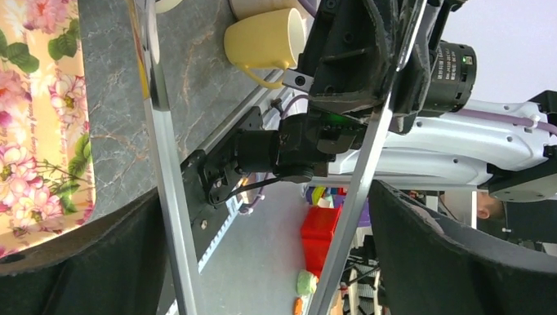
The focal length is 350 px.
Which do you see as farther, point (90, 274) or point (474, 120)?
point (474, 120)

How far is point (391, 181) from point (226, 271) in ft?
0.867

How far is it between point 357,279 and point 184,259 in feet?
10.968

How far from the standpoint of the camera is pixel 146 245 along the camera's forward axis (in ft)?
0.370

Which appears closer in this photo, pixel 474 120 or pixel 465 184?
pixel 474 120

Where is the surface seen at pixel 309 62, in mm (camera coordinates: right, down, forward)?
(19, -57, 210)

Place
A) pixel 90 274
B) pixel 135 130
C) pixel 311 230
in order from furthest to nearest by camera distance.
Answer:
pixel 311 230 → pixel 135 130 → pixel 90 274

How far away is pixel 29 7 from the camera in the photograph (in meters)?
0.240

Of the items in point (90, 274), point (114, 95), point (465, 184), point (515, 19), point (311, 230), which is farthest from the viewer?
point (311, 230)

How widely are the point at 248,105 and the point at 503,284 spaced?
1.744 feet

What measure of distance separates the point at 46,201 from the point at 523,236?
1.012 m

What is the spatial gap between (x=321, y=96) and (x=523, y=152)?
0.920ft

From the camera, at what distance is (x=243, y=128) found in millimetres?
545

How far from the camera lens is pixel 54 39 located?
0.258 metres

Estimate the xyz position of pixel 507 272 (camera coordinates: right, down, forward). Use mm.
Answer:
(39, 20, 61)

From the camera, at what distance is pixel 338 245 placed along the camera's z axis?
0.380 ft

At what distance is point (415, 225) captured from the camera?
10.0 cm

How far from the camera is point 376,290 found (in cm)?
307.7

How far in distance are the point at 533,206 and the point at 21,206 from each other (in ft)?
3.378

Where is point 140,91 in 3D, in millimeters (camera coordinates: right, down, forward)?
(-137, -65, 348)

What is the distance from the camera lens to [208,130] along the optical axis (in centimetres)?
46.7

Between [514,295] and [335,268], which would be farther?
[335,268]

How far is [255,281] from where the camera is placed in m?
0.605
